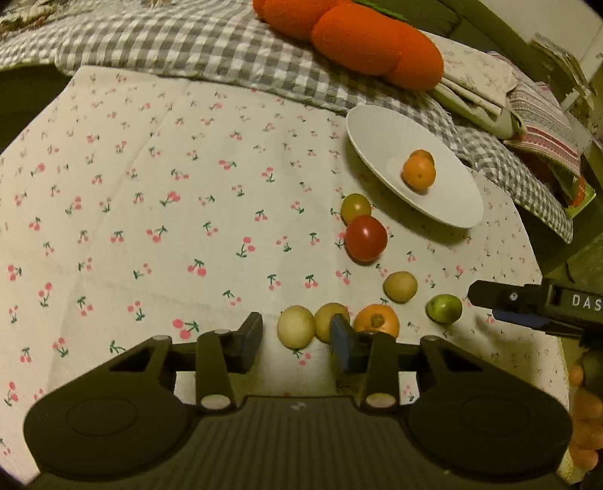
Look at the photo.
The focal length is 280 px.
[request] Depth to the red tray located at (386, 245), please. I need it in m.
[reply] red tray not visible
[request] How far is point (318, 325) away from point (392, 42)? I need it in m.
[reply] 0.390 meters
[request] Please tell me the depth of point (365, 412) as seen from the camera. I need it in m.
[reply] 0.058 meters
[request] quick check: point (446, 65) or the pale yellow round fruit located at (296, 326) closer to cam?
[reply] the pale yellow round fruit located at (296, 326)
